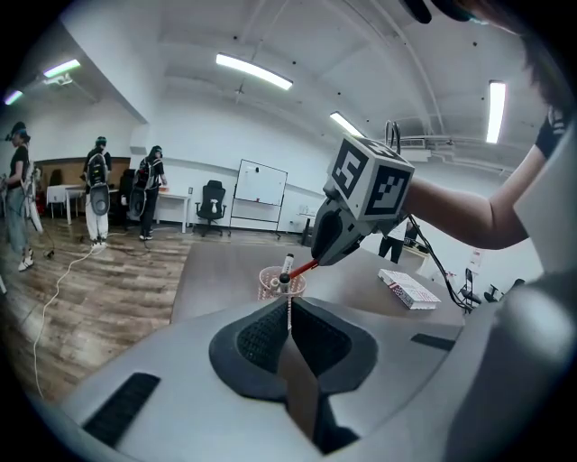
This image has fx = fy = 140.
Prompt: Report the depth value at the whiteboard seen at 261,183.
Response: That's 121.9 inches.

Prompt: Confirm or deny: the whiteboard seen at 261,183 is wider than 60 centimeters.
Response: Yes.

